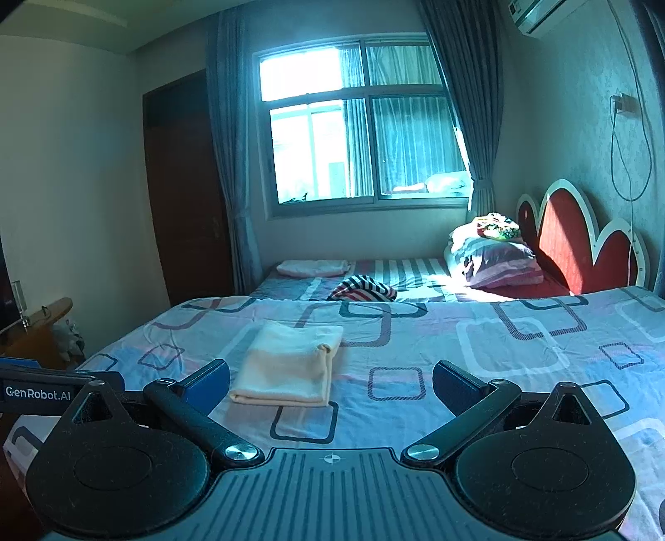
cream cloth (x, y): (288, 364)
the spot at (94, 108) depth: 1.75 m
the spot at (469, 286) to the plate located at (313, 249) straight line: not in the image
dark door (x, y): (186, 187)
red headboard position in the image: (582, 246)
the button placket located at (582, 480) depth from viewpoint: no button placket visible
